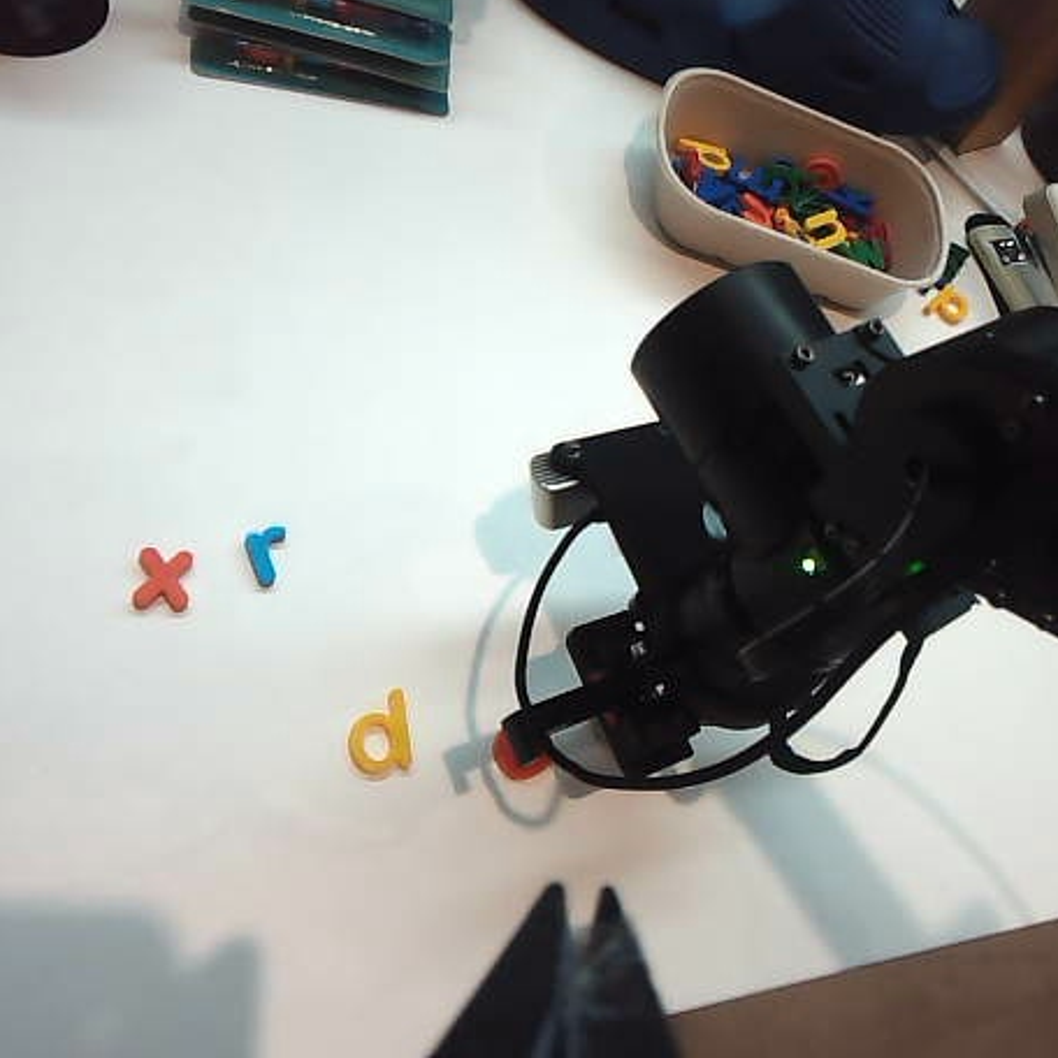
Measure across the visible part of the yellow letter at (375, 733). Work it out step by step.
Physical size ≈ 2.3 cm
Edges: (348, 737), (408, 730)
Size in the image = √((408 - 348)² + (737 - 730)²) = 60 px
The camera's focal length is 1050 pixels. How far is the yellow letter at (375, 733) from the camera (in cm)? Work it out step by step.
Distance from the camera = focal length × physical size / size in the image = 1050 × 2.3 / 60 = 40.2 cm
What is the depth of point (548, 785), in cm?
44.4
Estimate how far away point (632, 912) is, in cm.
43.5
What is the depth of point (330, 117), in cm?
55.5
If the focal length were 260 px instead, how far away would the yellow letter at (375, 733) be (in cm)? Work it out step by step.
Distance from the camera = focal length × physical size / size in the image = 260 × 2.3 / 60 = 10.0 cm
